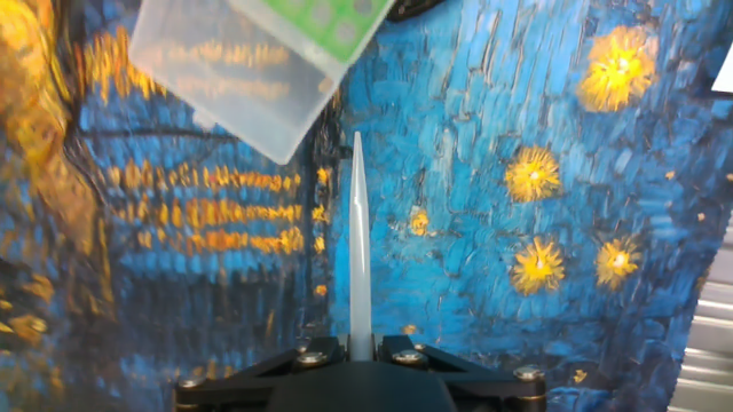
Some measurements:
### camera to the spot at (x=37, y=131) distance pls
48.1 cm

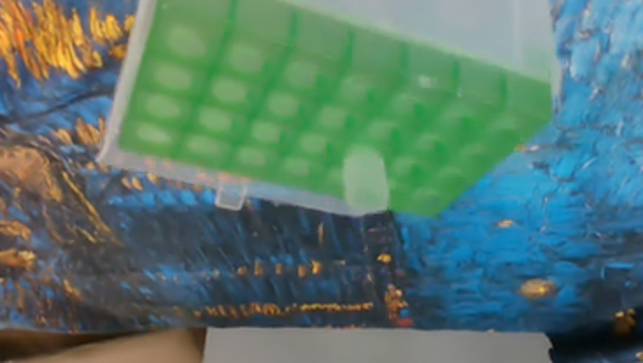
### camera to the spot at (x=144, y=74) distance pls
23.5 cm

